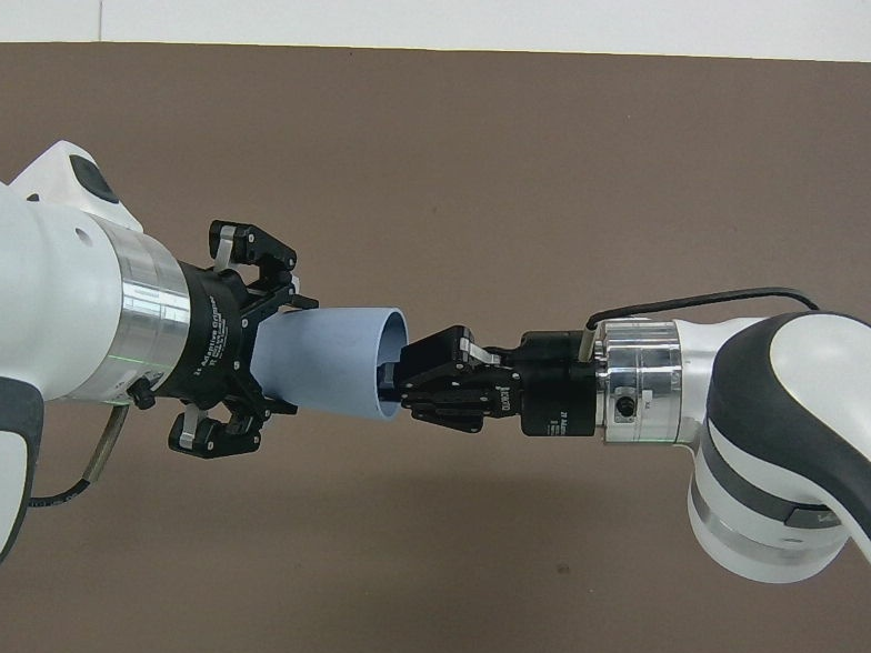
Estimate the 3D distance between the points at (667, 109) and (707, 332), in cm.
49.0
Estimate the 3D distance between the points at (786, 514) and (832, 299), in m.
0.566
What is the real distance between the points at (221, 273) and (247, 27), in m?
0.592
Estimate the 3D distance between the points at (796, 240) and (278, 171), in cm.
60.5
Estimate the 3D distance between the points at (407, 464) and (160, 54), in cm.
55.7
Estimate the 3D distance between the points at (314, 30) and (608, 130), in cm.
36.3
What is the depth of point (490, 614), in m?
0.835
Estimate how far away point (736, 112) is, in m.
0.883
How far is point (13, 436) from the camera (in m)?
0.282
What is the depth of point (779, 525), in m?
0.411
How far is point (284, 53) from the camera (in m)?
0.881
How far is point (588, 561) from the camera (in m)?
0.839
